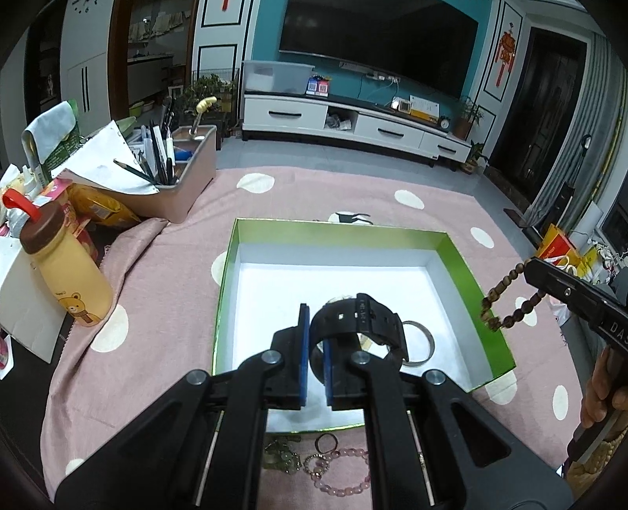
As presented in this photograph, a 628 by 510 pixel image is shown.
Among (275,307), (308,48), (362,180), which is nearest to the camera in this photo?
(275,307)

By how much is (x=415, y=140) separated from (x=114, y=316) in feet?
7.048

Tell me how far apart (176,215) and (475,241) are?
1.871 feet

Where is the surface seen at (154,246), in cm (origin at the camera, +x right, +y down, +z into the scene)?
(-22.8, -0.3, 29.0)

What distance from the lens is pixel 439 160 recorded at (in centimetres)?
204.3

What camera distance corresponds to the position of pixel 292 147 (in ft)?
5.545

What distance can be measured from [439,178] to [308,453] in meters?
2.174

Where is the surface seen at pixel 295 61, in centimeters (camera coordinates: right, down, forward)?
(-14.6, -149.3, 149.3)

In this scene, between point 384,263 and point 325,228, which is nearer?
point 325,228

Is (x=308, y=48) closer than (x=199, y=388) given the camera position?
No

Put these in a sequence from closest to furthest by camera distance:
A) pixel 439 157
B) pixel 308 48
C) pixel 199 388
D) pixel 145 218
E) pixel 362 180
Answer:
pixel 199 388 → pixel 145 218 → pixel 362 180 → pixel 308 48 → pixel 439 157

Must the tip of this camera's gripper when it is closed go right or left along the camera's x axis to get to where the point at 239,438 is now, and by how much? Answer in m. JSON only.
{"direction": "left", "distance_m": 0.018}

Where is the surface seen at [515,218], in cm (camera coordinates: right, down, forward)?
(191.9, -29.0, 168.8)

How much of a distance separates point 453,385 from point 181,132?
20.14 inches

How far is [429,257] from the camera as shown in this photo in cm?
33.1

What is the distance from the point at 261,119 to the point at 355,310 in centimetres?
178.3

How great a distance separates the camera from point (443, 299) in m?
0.297

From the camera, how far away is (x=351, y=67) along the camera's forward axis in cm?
156.0

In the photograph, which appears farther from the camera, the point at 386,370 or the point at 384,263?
the point at 384,263

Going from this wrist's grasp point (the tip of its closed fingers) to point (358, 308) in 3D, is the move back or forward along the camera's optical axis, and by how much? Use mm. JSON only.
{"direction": "back", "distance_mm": 32}

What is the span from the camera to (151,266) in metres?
0.266

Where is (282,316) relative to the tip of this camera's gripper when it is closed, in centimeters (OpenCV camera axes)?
(-3.5, 4.0, 12.5)

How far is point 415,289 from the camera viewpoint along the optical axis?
314mm

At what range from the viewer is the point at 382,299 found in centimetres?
29.4

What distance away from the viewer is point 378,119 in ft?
5.335

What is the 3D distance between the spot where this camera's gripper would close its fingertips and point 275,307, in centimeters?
14.2

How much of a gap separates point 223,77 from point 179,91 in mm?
1843
